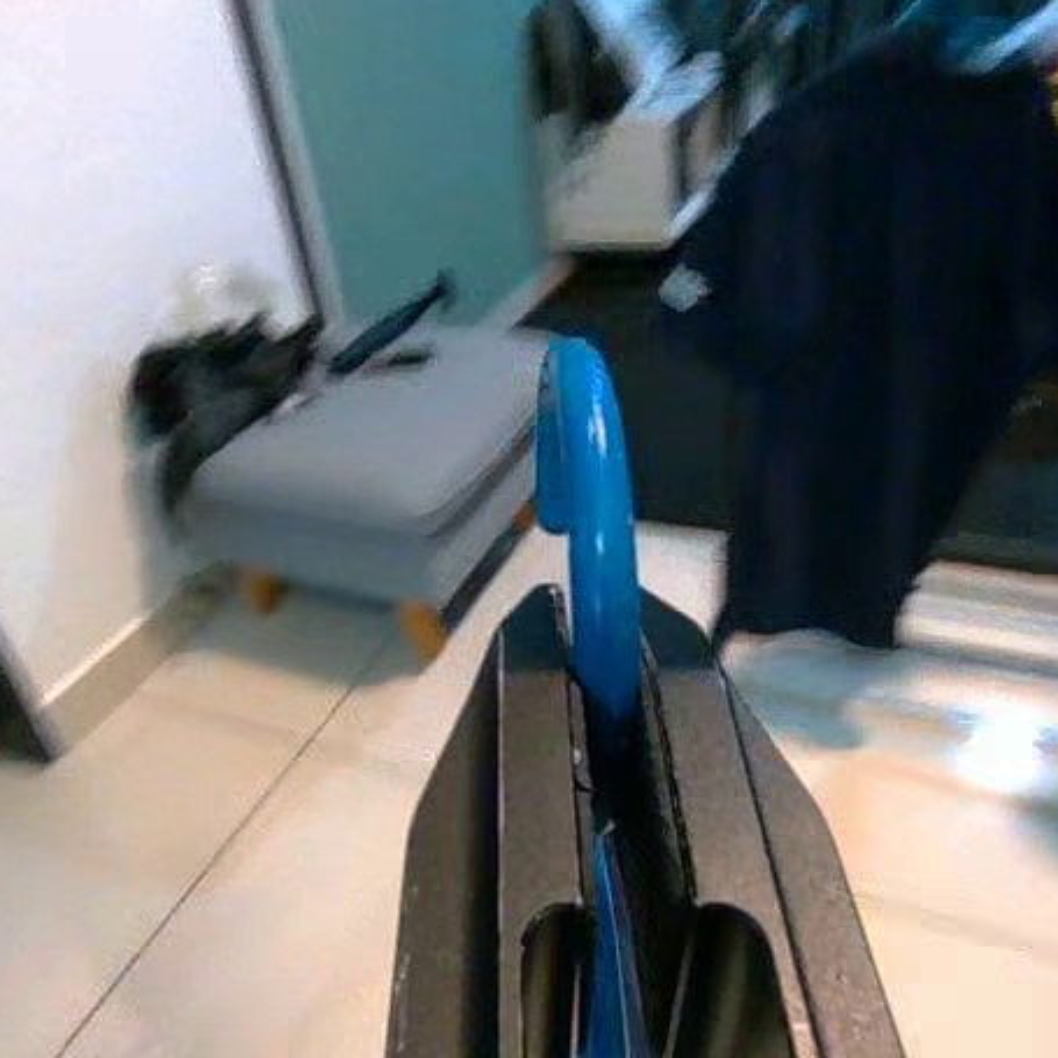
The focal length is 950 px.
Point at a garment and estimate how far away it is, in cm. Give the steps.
Location: (880, 273)
Edge pixels: (735, 527), (1021, 69)
Span in pixels = sqrt((1021 - 735)^2 + (527 - 69)^2) = 540 px
Real span: about 49.9 cm
Distance from the camera = focal length * real span / span in pixels = 950 * 49.9 / 540 = 87.8 cm
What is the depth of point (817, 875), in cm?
6.8
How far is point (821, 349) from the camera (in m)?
0.89
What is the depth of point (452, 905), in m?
0.07
